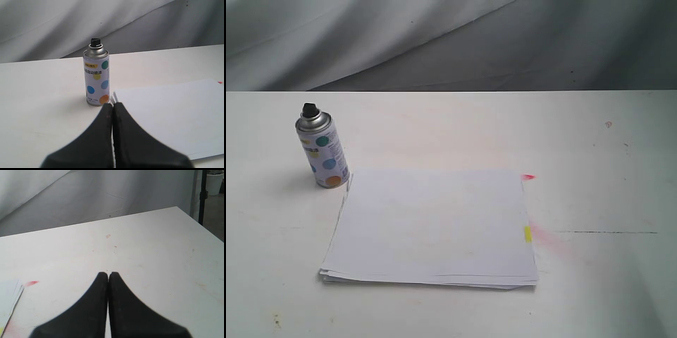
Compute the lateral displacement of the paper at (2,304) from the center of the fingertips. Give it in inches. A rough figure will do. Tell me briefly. About 8 inches left.
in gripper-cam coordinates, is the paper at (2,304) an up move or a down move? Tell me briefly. Head down to aim at the paper at (2,304).
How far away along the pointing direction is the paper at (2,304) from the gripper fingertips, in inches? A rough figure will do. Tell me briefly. 8 inches.
